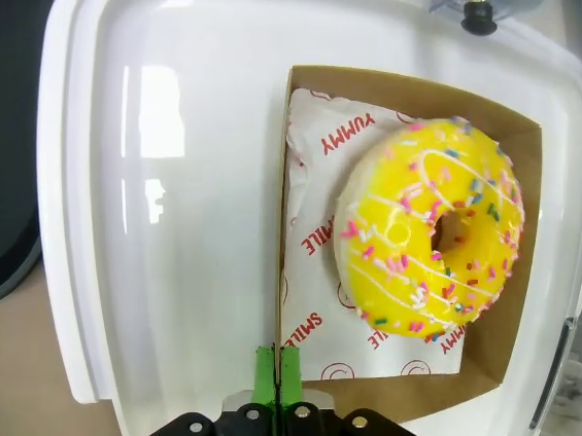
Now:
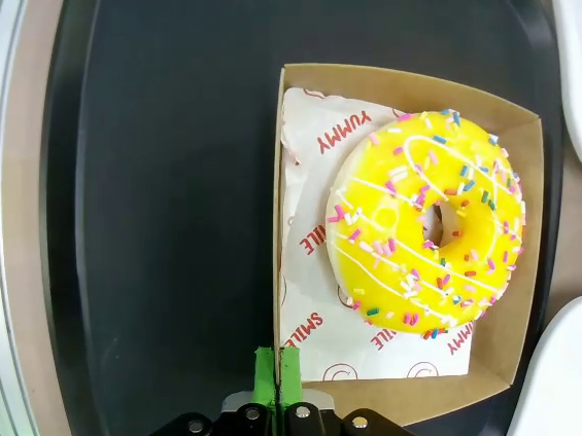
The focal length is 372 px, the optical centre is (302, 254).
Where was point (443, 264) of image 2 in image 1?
moved
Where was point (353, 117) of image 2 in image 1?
moved
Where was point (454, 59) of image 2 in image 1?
out of view
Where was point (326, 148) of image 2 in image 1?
moved
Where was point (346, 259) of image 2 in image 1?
moved
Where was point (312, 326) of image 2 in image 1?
moved
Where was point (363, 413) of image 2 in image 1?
on the gripper
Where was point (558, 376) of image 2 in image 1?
[201, 97]
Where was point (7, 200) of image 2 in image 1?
out of view
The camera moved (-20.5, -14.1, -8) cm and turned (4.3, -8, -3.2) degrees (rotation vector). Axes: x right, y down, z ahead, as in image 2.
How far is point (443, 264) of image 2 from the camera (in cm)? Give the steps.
In image 1: it moved, so can't triangulate
Depth ~ 13.5 cm
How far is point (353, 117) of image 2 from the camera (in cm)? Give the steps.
In image 1: it moved, so can't triangulate
Depth ~ 13.8 cm
